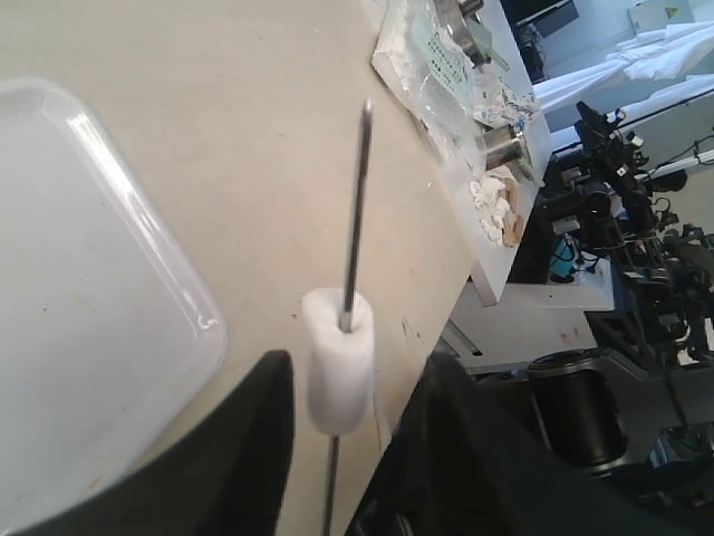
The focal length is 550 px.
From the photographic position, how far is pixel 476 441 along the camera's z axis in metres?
0.082

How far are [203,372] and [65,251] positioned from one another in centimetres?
10.3

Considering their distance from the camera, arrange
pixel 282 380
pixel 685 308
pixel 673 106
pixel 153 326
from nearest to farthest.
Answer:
1. pixel 282 380
2. pixel 153 326
3. pixel 685 308
4. pixel 673 106

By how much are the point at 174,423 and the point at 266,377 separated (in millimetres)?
234

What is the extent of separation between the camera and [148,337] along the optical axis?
1.025 ft

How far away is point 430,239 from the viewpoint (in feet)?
2.401

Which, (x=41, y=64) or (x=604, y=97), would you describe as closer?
(x=41, y=64)

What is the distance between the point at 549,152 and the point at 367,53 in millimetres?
1388

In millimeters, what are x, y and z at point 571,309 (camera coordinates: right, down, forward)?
(603, 189, 1543)

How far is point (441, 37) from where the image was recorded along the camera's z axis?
0.908 meters

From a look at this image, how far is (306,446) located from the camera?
1.303 feet

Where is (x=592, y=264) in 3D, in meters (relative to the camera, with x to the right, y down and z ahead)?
(0.721, 0.066, 1.680)

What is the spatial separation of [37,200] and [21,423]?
0.362 feet

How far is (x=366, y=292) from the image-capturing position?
0.542 meters

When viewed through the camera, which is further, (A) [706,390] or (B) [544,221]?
(B) [544,221]

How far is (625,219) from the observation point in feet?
4.480

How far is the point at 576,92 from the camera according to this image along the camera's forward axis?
10.938 ft

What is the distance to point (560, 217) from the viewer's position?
140.5 cm

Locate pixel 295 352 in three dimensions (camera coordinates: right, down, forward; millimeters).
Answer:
(-47, 84, 421)

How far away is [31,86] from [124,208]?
0.258 ft

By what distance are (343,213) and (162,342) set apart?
0.883 ft

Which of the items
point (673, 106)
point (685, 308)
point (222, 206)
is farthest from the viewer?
point (673, 106)

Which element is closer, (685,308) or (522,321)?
(522,321)
